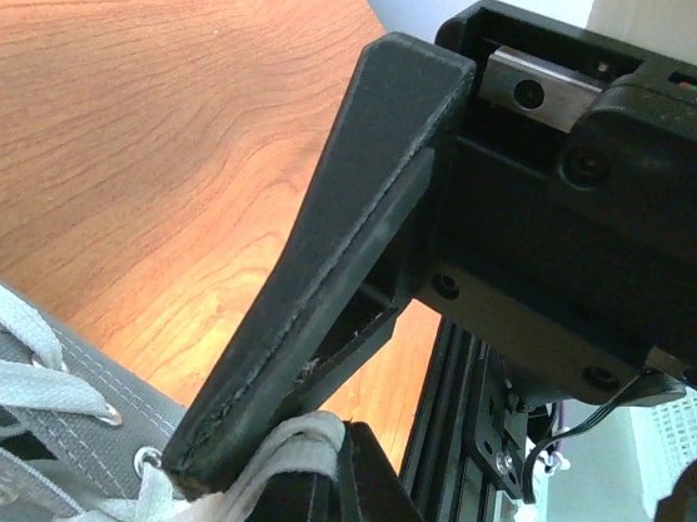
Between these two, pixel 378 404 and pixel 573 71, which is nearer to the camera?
pixel 573 71

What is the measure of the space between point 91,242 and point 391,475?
0.162 meters

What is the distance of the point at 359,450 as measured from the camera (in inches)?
3.03

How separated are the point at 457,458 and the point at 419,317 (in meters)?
0.098

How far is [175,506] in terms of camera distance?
111 millimetres

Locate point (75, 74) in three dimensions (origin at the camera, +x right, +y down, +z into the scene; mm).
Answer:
(-118, -81, 209)

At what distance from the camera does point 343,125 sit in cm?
7.8

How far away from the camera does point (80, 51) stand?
0.705 ft

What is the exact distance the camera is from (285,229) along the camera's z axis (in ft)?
0.911

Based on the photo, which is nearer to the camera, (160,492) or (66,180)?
(160,492)

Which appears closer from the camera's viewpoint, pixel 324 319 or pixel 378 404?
pixel 324 319

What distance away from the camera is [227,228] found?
9.58 inches

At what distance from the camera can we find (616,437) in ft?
2.009

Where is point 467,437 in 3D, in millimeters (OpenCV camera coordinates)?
(80, 120, 330)

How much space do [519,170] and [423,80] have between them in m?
0.026

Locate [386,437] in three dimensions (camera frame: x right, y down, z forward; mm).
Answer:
(21, 101, 277)

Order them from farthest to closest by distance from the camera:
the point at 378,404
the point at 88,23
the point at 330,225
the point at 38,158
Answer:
the point at 378,404, the point at 88,23, the point at 38,158, the point at 330,225

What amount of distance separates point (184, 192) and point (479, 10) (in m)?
0.169

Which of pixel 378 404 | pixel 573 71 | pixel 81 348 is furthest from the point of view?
pixel 378 404

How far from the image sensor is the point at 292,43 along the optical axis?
0.361 meters

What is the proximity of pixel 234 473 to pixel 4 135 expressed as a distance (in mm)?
169

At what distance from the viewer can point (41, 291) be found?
16.5cm

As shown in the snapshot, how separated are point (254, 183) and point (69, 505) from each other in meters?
0.198
